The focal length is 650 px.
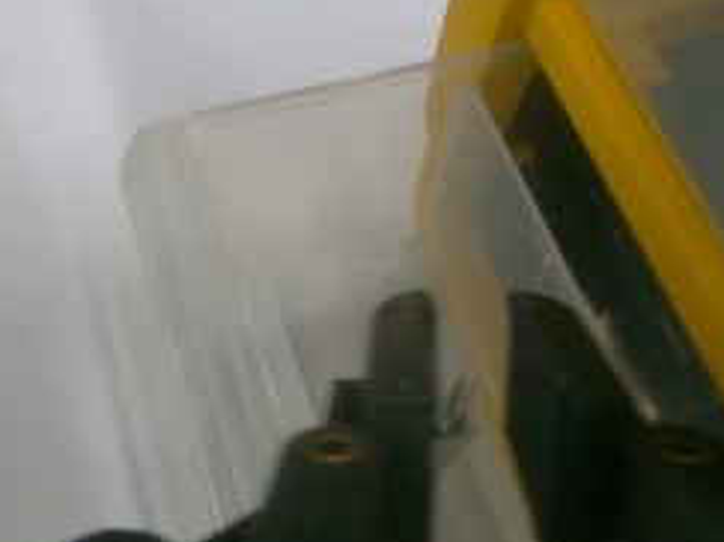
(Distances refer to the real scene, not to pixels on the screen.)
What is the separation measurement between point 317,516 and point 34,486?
175mm

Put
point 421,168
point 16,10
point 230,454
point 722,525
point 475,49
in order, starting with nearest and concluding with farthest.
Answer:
point 722,525 < point 230,454 < point 475,49 < point 421,168 < point 16,10

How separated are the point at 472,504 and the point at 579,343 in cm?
13.5

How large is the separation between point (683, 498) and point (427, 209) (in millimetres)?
151

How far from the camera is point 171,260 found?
12.8cm

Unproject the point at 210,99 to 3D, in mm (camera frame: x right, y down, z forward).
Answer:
(-59, -68, 265)

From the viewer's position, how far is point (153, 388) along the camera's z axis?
216 mm

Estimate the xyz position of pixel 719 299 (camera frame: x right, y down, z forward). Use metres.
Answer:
(0.065, 0.005, 0.113)

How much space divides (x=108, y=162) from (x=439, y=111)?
14.4 centimetres

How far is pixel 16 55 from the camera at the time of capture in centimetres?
26.7

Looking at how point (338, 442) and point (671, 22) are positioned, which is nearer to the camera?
point (338, 442)

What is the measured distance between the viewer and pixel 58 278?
230mm

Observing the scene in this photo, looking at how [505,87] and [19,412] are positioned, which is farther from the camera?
[19,412]

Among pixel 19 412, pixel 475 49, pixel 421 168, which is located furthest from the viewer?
pixel 19 412

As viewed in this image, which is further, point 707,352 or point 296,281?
point 296,281

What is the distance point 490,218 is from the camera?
16.1 centimetres

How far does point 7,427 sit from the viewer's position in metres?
0.21

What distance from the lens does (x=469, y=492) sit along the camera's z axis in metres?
0.20

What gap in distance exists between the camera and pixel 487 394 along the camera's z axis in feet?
0.70

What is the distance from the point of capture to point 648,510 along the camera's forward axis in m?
0.06

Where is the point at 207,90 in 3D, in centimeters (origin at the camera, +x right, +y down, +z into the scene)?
(-6.1, -7.2, 26.6)

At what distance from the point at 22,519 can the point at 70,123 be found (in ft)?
0.47

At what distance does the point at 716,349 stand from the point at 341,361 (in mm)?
130
